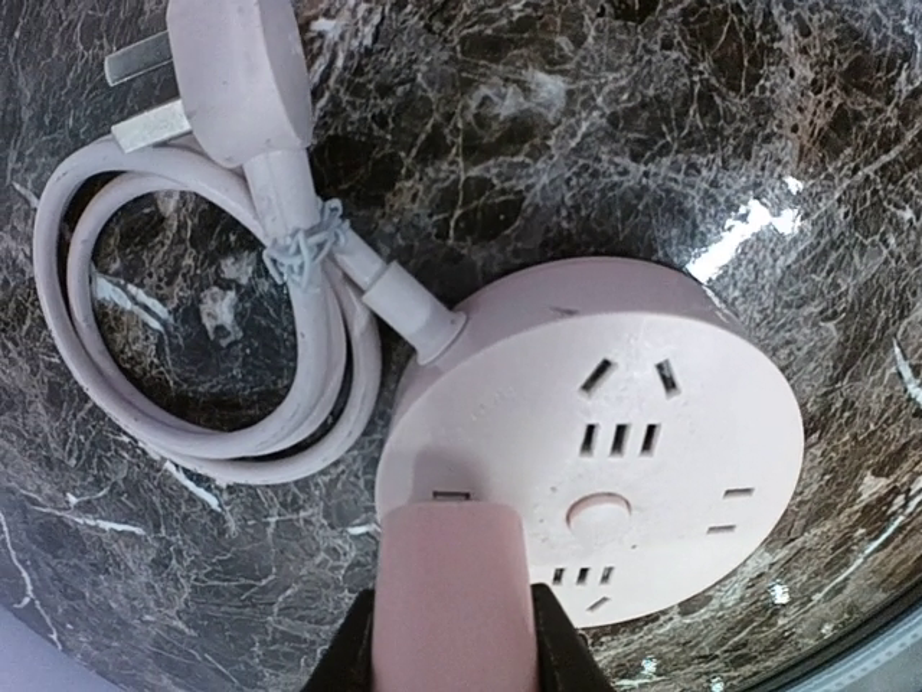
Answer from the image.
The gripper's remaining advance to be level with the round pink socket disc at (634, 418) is 13 mm.
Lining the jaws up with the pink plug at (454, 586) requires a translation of 1 mm left and 22 mm up.
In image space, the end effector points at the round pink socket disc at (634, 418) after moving up.
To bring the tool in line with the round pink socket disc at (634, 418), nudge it right.
